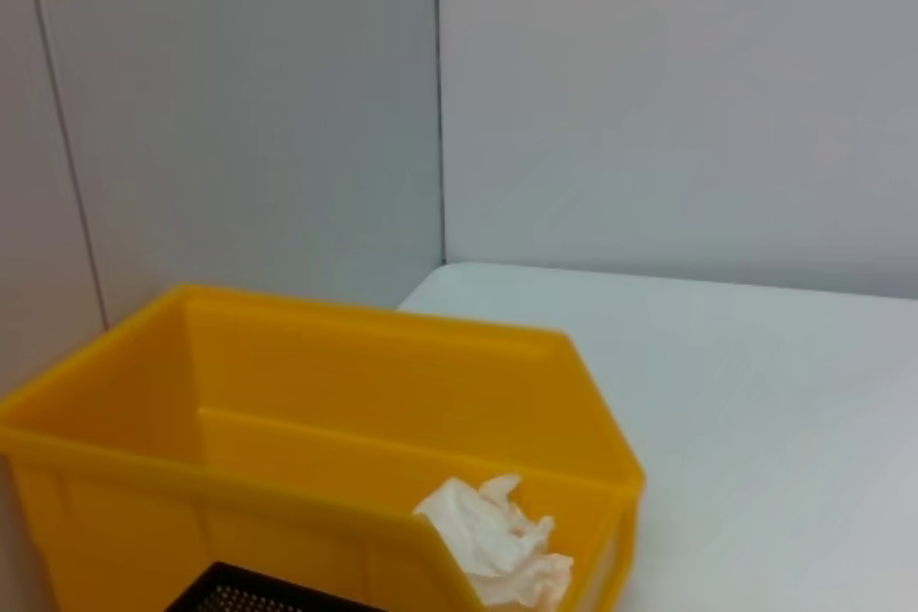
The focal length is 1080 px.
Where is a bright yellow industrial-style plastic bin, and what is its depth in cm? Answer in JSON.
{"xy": [265, 434], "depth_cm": 50.4}
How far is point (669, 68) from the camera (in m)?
0.718
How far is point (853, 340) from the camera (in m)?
0.660
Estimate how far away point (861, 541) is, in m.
0.490
